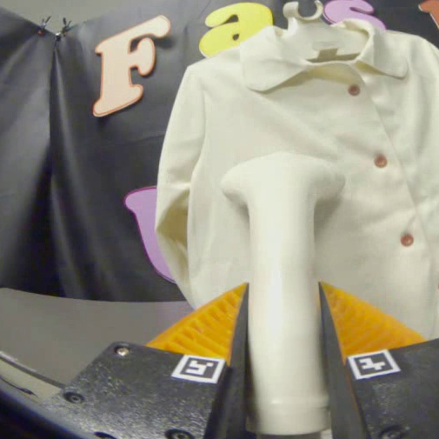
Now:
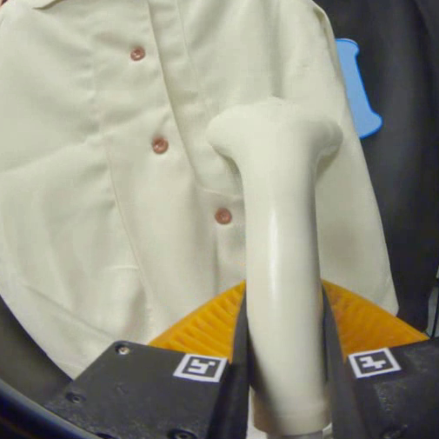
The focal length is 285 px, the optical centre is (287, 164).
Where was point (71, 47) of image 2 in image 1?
[314, 143]
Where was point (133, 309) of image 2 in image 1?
hidden
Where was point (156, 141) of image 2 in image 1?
[406, 234]
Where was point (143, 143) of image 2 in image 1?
[397, 236]
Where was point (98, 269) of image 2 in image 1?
hidden
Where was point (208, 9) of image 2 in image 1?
[420, 114]
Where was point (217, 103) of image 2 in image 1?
out of view
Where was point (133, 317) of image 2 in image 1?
hidden
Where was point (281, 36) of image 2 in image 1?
out of view
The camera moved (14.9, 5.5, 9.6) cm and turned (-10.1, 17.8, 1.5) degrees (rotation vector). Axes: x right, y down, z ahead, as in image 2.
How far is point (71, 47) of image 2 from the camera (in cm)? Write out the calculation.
Same point in image 1: (314, 143)
Lens distortion: too large to triangulate
Estimated depth ≈ 19.9 cm
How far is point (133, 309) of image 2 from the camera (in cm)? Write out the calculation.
Same point in image 1: hidden, so can't triangulate
Estimated depth ≈ 18.8 cm
